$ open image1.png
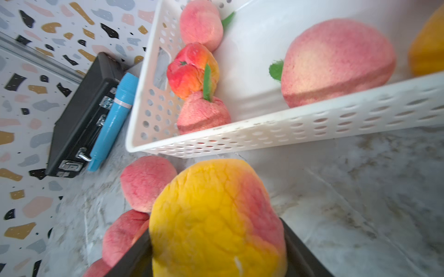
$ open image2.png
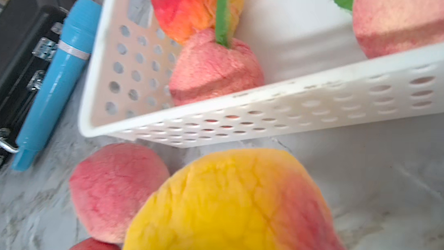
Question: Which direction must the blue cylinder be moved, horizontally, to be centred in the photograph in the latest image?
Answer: Right

